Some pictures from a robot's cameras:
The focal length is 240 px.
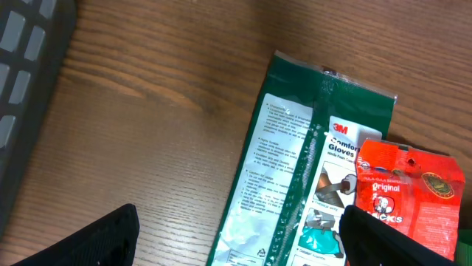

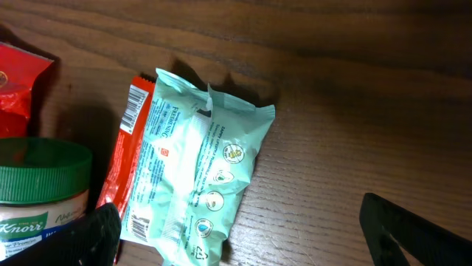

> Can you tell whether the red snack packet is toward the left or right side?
left
